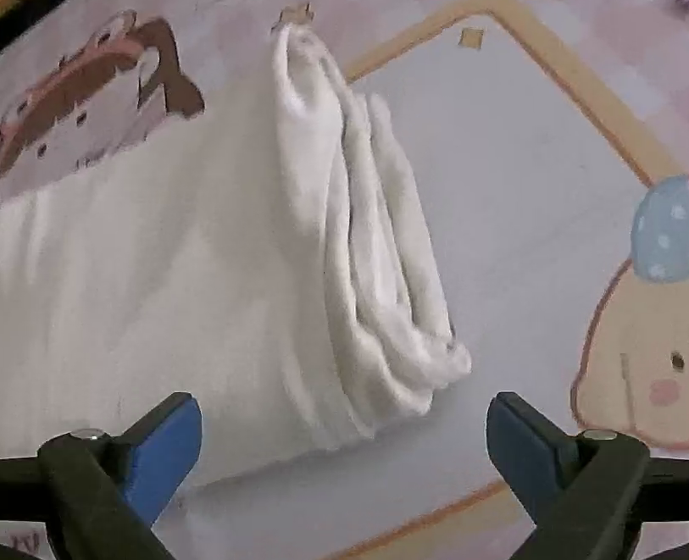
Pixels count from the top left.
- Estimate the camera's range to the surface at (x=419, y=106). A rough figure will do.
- Depth: 26 centimeters.
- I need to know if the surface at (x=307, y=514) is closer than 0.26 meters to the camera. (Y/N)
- Y
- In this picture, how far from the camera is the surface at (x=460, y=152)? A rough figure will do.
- I'd estimate 24 centimeters.
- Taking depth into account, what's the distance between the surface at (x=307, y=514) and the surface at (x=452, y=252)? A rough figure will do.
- Around 10 centimeters.
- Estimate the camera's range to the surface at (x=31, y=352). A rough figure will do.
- The camera is 24 centimeters from the surface at (x=31, y=352).
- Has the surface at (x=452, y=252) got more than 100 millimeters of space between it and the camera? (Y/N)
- Y
